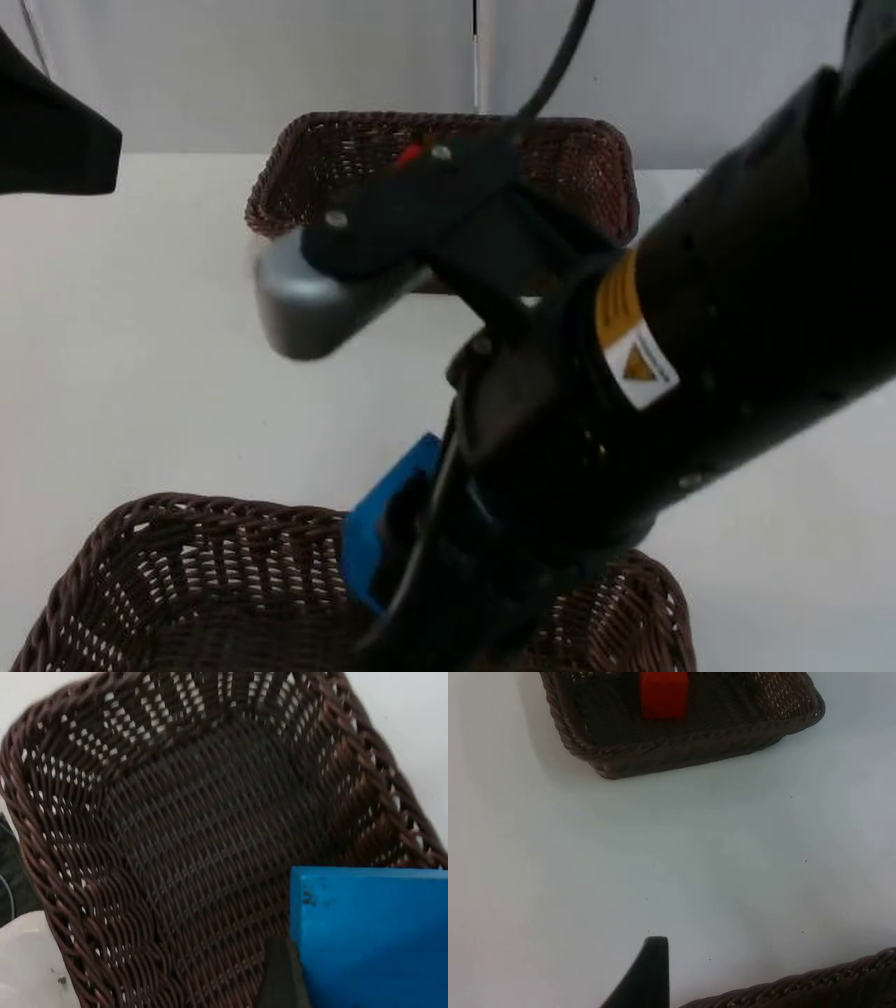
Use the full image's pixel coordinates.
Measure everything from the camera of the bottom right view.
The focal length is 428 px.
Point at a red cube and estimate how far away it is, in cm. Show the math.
Position in the image: (664, 695)
Endpoints: (640, 695), (687, 695)
Span in pixels = 687 - 640 = 47 px
Real span: about 5.1 cm
Distance from the camera = focal length * real span / span in pixels = 428 * 5.1 / 47 = 46.4 cm
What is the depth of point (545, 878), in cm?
41.4
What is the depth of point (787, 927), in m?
0.42
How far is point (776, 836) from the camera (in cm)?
47.3
